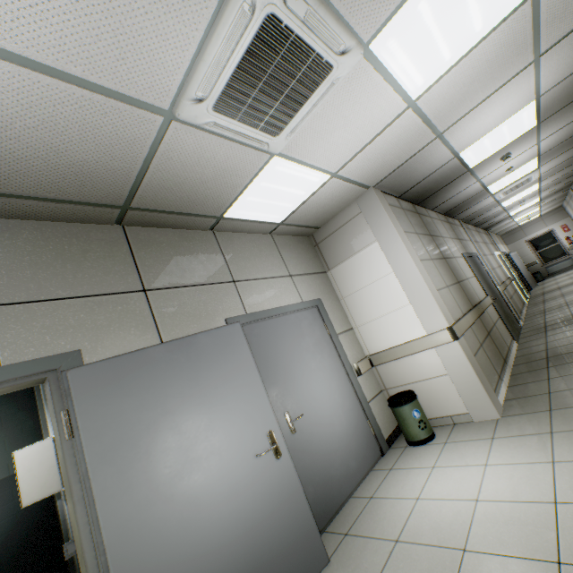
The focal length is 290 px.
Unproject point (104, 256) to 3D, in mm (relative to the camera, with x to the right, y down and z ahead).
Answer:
(-1569, -258, 2467)

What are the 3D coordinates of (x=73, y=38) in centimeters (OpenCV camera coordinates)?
(-100, -116, 134)

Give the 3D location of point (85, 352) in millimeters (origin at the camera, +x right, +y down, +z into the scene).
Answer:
(-1454, 476, 2072)

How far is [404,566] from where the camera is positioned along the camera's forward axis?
6.39 feet

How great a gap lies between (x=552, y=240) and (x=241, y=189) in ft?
67.0

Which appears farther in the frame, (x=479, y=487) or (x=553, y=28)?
(x=553, y=28)

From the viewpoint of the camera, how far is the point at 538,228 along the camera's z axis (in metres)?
16.4

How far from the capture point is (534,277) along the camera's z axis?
1636 cm

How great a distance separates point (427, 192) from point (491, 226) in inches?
365

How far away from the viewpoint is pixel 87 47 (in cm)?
139

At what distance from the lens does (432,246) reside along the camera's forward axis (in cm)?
502

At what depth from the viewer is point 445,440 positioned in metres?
3.35

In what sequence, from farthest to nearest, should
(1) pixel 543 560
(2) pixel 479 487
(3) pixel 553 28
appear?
(3) pixel 553 28 > (2) pixel 479 487 > (1) pixel 543 560

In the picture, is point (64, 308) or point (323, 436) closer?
point (64, 308)

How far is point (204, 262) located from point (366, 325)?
2584mm

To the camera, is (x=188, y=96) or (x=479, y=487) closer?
(x=188, y=96)

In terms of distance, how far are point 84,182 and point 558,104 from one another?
5.88 metres

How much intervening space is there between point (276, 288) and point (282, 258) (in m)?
0.58

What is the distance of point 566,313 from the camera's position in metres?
6.73

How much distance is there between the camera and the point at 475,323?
461 centimetres

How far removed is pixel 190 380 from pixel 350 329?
9.25 feet

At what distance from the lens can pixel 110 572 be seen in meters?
1.60

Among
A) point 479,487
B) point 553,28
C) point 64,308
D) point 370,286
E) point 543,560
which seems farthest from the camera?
point 370,286
